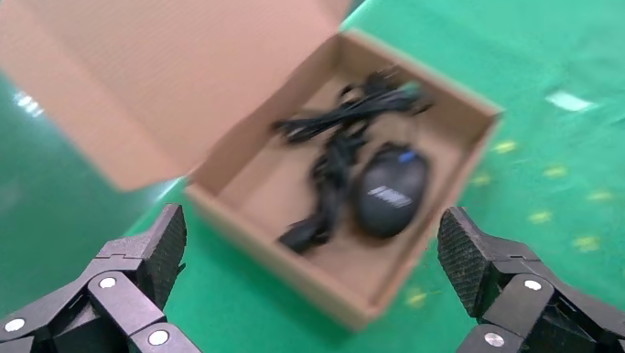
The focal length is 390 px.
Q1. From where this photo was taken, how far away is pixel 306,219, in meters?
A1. 0.306 metres

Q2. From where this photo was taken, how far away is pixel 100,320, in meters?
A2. 0.094 metres

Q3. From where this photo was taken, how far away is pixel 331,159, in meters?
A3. 0.319 metres

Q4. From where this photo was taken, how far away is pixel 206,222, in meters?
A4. 0.315 metres

